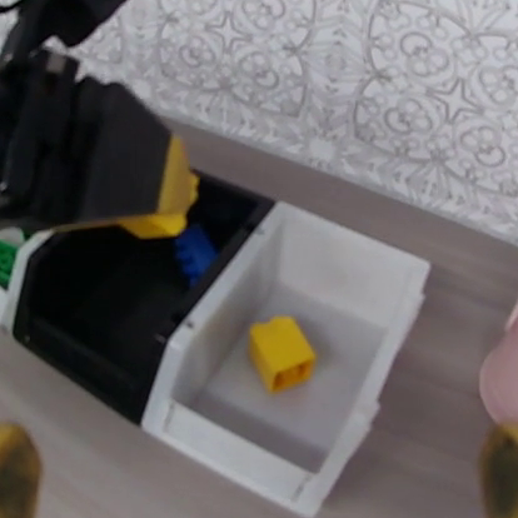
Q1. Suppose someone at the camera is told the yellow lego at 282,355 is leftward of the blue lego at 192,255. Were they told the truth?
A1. no

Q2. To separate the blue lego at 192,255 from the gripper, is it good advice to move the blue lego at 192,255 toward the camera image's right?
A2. no

